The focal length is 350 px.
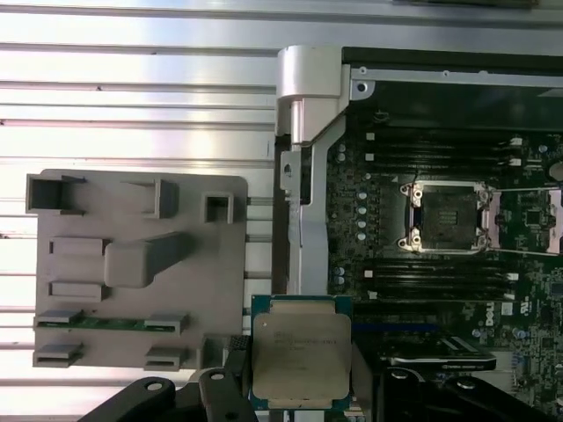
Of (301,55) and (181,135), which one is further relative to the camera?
(181,135)

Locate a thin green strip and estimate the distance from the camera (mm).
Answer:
[105,323], 355 mm

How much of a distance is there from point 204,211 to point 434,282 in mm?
245

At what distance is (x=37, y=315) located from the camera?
347mm

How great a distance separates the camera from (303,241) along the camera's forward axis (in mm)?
210

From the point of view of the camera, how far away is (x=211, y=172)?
1.224 feet

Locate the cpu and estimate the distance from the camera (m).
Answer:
[301,356], 0.151 m

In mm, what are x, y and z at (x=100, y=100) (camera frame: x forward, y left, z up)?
(369, 191, 123)

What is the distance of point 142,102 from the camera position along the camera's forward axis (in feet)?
1.213

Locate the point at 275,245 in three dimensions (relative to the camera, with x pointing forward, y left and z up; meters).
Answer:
(0.360, 0.004, -0.030)

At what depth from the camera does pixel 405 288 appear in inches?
14.22

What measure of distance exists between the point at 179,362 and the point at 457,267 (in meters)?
0.303

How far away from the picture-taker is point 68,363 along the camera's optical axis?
1.128ft

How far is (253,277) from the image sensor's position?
1.236 ft

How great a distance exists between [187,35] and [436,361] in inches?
15.70

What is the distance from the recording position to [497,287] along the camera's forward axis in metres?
0.357

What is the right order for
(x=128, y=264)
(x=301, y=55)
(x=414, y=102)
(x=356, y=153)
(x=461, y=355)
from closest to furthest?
(x=301, y=55), (x=128, y=264), (x=414, y=102), (x=461, y=355), (x=356, y=153)

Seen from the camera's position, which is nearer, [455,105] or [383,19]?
[455,105]
